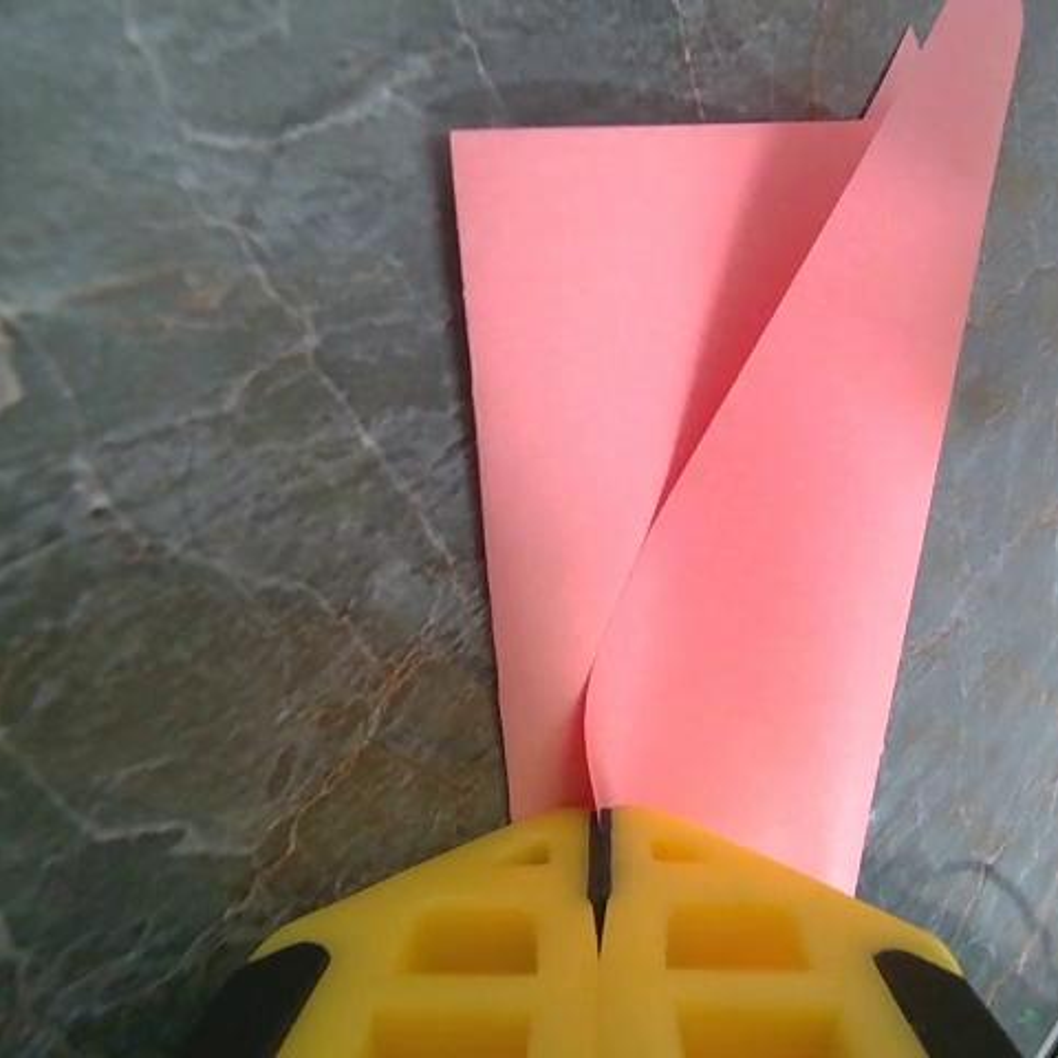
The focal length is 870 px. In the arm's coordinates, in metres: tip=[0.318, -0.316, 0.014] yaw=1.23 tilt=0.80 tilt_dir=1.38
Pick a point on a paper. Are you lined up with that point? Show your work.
Paper: at (717, 309)
Going straight down, the gripper lands at: (582, 841)
Offset right in the image ≈ 0.019 m
Offset up in the image ≈ 0.055 m
Image right, in the arm's axes = (cos(yaw), sin(yaw)) = (cos(1.23), sin(1.23)) = (0.334, 0.942)
Image up, in the arm's axes = (-sin(yaw), cos(yaw)) = (-0.942, 0.334)
Move = offset right · image right + offset up · image up = 0.019 · (0.334, 0.942) + 0.055 · (-0.942, 0.334) = (-0.045, 0.036) m
Goal = tip + move = (0.318, -0.316) + (-0.045, 0.036) = (0.273, -0.280) m
Length of the move = √((-0.045)² + 0.036²) = 0.058 m
Lined up (within 0.02 m)? 0.058 ≥ 0.02, so no
